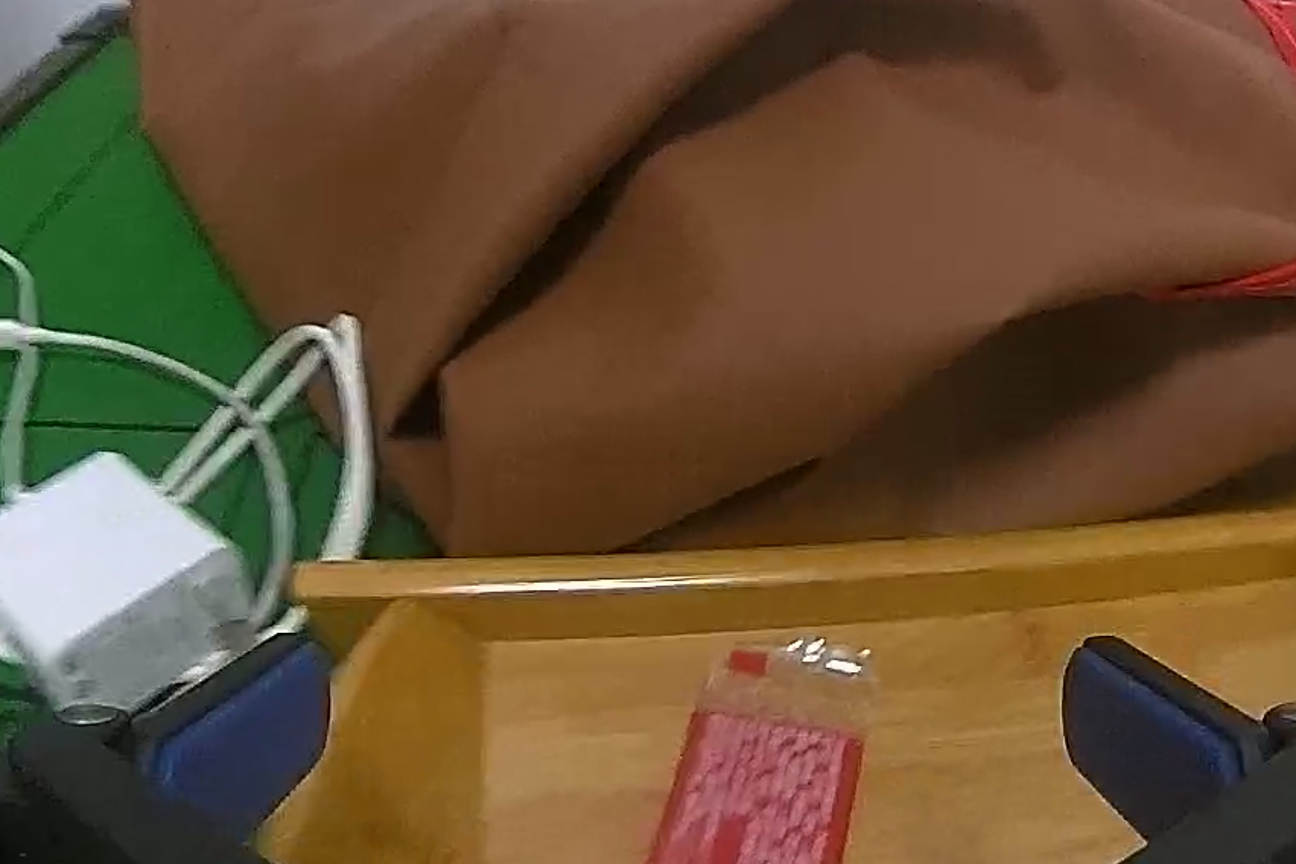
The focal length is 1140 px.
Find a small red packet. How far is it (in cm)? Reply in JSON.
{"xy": [749, 855], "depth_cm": 20.1}
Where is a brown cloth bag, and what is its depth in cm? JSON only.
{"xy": [723, 203], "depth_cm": 24.5}
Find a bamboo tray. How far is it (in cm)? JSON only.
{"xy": [511, 703], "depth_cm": 23.7}
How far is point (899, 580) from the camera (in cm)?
25.3
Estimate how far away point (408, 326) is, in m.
0.25
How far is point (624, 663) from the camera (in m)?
0.25
